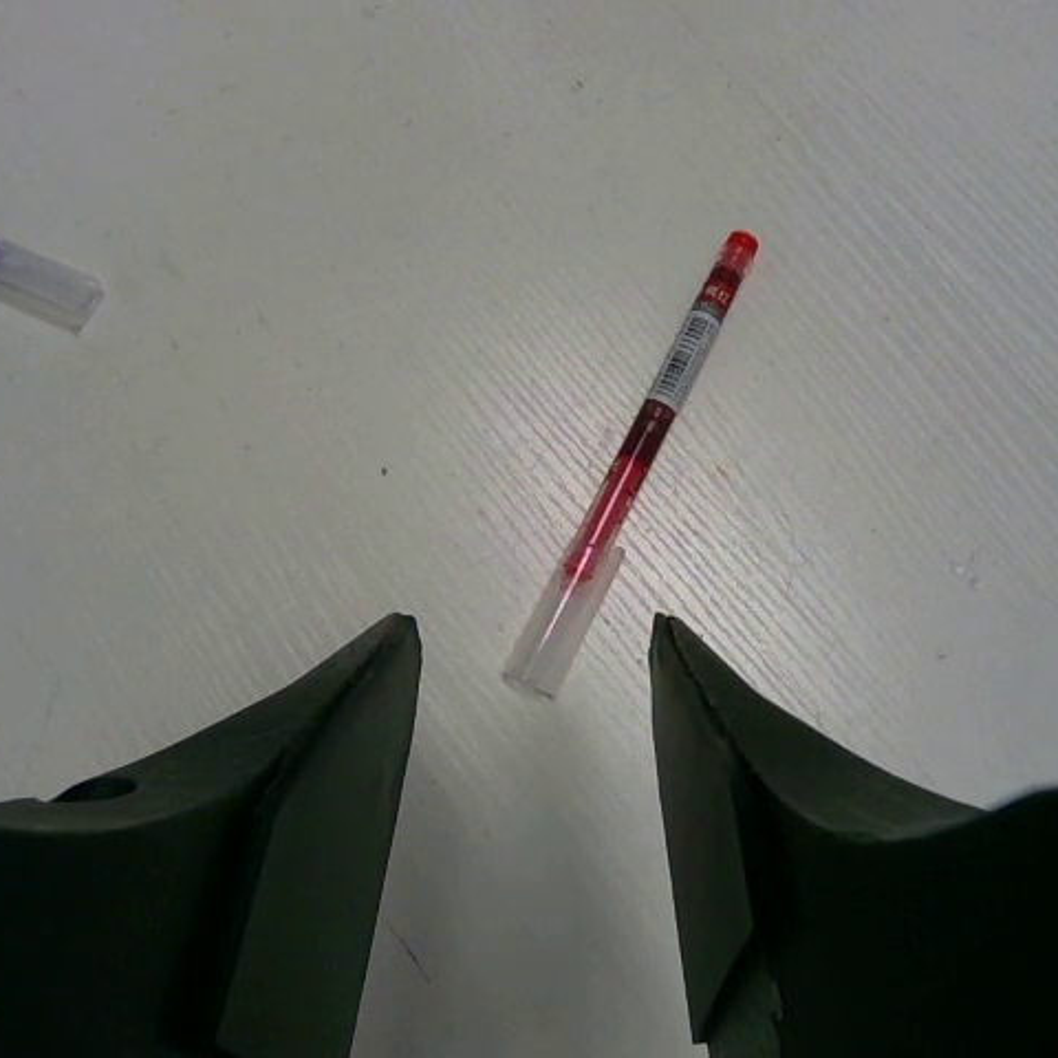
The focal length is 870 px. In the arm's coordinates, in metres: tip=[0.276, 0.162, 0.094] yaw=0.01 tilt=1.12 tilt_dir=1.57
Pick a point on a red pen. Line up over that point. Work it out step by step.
Red pen: at (547, 649)
Spot straight below the gripper: (538, 676)
Offset right in the image ~ 0.002 m
Offset up in the image ~ 0.007 m
Image right, in the arm's axes = (cos(yaw), sin(yaw)) = (cos(0.01), sin(0.01)) = (1.000, 0.010)
Image up, in the arm's axes = (-sin(yaw), cos(yaw)) = (-0.010, 1.000)
Move = offset right * image right + offset up * image up = 0.002 * (1.000, 0.010) + 0.007 * (-0.010, 1.000) = (0.002, 0.007) m
New position = tip + move = (0.276, 0.162) + (0.002, 0.007) = (0.278, 0.169) m
Distance to move = sqrt(0.002**2 + 0.007**2) = 0.007 m
Lined up before moving (within 0.02 m)? 0.007 < 0.02, so yes
